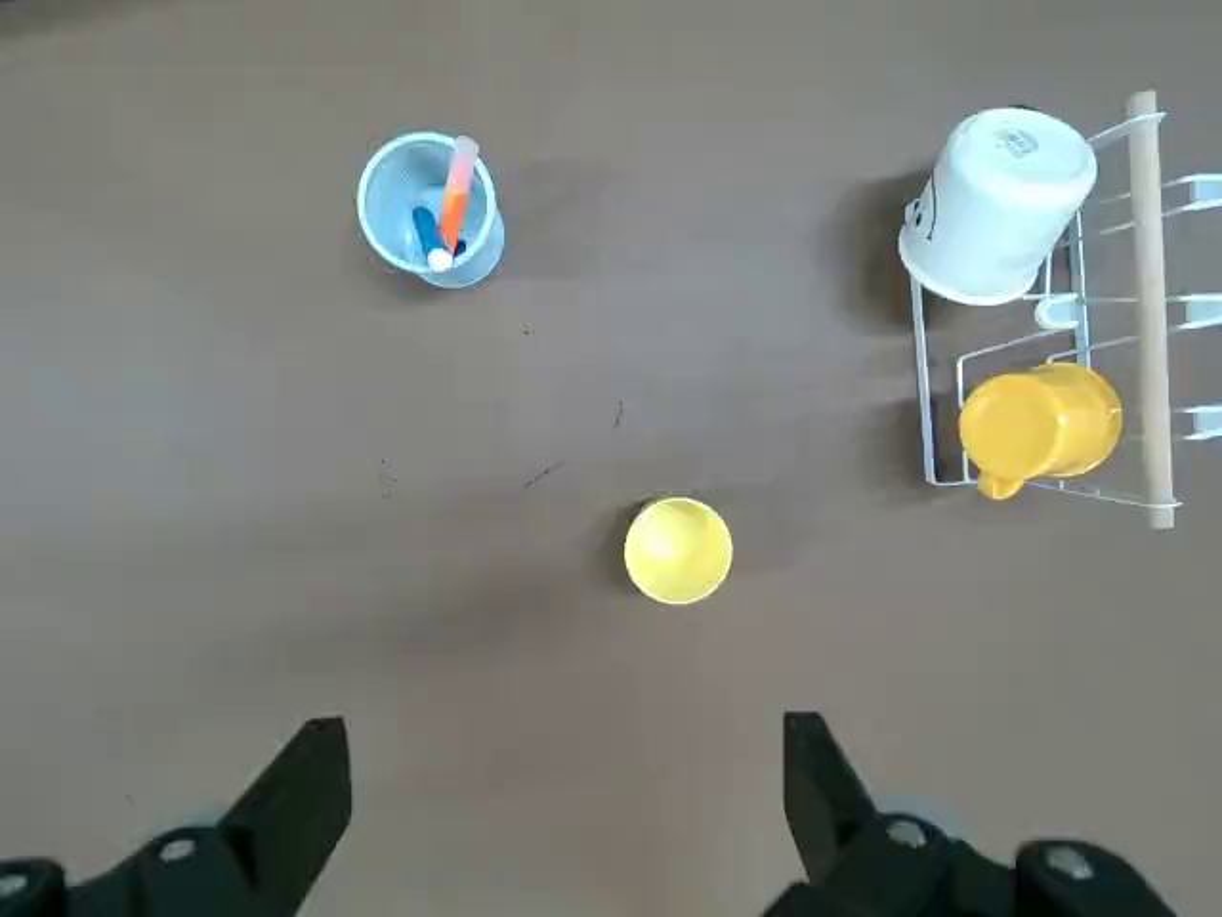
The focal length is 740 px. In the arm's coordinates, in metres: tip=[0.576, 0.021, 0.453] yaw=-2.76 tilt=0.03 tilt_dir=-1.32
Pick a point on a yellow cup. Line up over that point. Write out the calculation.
Yellow cup: pixel (1041, 421)
Where the gripper would land: (602, 485)
Gap right in the image: about 0.263 m
Gap up in the image: about 0.053 m
Image right, in the arm's axes = (cos(yaw), sin(yaw)) = (cos(-2.76), sin(-2.76)) = (-0.928, -0.372)
Image up, in the arm's axes = (-sin(yaw), cos(yaw)) = (0.372, -0.928)
Move = gap right * image right + gap up * image up = 0.263 * (-0.928, -0.372) + 0.053 * (0.372, -0.928) = (-0.224, -0.147) m
Target = tip + move = (0.576, 0.021) + (-0.224, -0.147) = (0.352, -0.126) m
Distance to move = sqrt((-0.224)^2 + (-0.147)^2) = 0.268 m
Lined up before the move (within 0.02 m)? 0.268 >= 0.02, so no
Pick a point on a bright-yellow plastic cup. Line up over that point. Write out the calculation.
Bright-yellow plastic cup: pixel (676, 545)
Where the gripper would land: (602, 485)
Gap right in the image: about 0.054 m
Gap up in the image: about -0.039 m
Image right, in the arm's axes = (cos(yaw), sin(yaw)) = (cos(-2.76), sin(-2.76)) = (-0.928, -0.372)
Image up, in the arm's axes = (-sin(yaw), cos(yaw)) = (0.372, -0.928)
Move = gap right * image right + gap up * image up = 0.054 * (-0.928, -0.372) + (-0.039) * (0.372, -0.928) = (-0.065, 0.016) m
Target = tip + move = (0.576, 0.021) + (-0.065, 0.016) = (0.511, 0.037) m
Distance to move = sqrt((-0.065)^2 + 0.016^2) = 0.067 m
Lined up before the move (within 0.02 m)? 0.067 >= 0.02, so no
